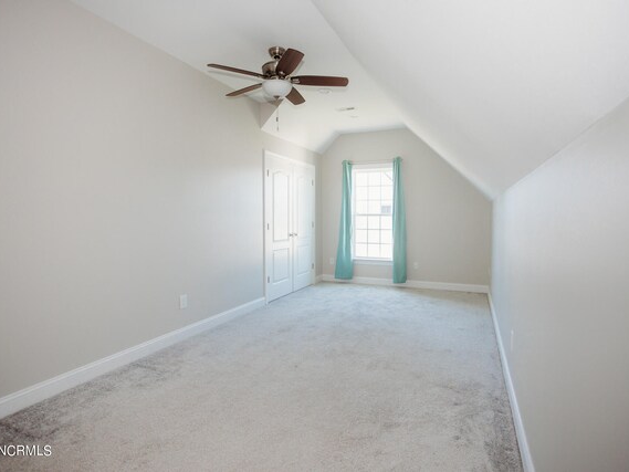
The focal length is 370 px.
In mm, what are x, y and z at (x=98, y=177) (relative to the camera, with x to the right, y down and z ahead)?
(-1626, -441, 2776)

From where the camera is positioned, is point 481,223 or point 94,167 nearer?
point 94,167

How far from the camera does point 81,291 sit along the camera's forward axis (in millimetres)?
2667

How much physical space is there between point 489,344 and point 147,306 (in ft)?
10.2

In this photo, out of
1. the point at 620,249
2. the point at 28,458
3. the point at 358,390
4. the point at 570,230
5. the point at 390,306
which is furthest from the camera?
the point at 390,306

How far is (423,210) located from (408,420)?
4.53 m

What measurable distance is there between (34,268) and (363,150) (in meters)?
5.30

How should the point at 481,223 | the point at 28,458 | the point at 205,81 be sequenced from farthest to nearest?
the point at 481,223 > the point at 205,81 > the point at 28,458

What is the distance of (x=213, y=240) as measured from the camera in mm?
4050

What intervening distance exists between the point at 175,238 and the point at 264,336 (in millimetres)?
1305

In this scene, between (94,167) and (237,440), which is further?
(94,167)

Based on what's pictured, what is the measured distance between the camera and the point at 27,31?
7.51ft

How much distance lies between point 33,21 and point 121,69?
2.16 ft

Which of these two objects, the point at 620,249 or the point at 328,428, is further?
the point at 328,428

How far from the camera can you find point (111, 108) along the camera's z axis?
287cm

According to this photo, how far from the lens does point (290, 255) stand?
5.77 meters

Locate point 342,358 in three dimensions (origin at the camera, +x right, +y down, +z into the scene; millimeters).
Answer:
(231, 1032, 3143)

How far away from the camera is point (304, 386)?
2.62 metres

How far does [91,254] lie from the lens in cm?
273

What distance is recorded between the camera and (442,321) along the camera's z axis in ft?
14.1

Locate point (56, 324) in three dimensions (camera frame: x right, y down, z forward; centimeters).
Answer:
(-176, 60, 251)

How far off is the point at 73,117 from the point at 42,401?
192 cm

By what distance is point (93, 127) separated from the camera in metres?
2.73
